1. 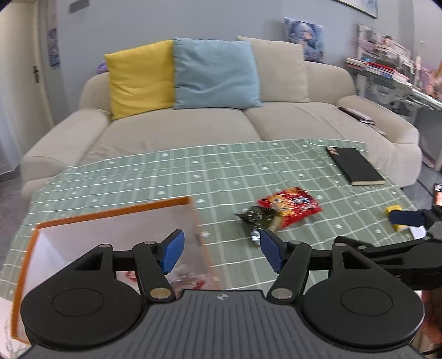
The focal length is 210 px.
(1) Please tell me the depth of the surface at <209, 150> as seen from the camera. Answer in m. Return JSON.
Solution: {"estimate_m": 0.668}
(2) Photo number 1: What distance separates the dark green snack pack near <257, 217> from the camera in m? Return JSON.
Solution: {"estimate_m": 0.396}
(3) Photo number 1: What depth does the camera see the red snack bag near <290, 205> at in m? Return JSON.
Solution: {"estimate_m": 0.416}
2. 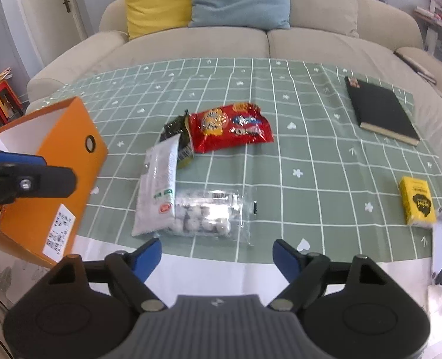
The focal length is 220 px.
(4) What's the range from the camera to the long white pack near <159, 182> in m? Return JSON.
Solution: {"estimate_m": 0.256}
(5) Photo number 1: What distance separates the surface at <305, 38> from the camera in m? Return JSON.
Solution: {"estimate_m": 1.087}
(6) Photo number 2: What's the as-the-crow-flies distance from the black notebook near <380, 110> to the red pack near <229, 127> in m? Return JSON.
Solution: {"estimate_m": 0.326}
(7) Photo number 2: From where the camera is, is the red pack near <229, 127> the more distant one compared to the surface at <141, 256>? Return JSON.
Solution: {"estimate": true}
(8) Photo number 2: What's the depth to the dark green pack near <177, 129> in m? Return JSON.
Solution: {"estimate_m": 0.307}
